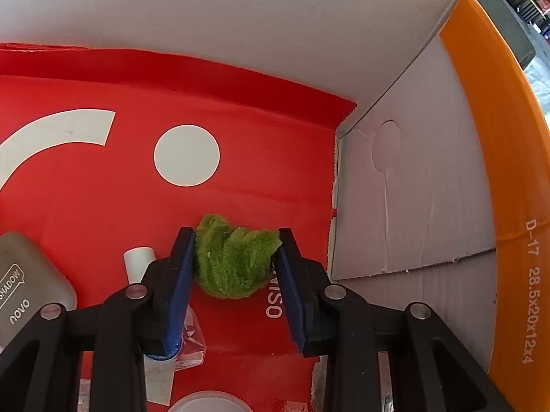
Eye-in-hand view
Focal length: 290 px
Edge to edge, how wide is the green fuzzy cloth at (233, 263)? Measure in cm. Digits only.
2.9
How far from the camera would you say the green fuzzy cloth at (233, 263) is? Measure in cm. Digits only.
9.8
